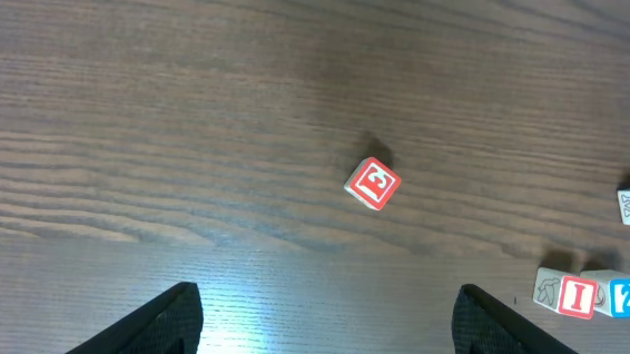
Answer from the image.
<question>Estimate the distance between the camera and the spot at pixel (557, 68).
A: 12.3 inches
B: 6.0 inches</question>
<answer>A</answer>
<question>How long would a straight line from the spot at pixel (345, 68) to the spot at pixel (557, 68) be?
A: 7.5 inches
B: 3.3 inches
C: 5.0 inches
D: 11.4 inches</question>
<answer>A</answer>
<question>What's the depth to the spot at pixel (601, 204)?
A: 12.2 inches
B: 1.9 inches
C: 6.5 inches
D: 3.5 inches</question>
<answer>A</answer>
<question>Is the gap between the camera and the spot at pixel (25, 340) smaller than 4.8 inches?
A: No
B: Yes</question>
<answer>A</answer>
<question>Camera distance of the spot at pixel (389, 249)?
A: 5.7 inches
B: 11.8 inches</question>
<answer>B</answer>
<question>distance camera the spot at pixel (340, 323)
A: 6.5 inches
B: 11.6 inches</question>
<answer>B</answer>
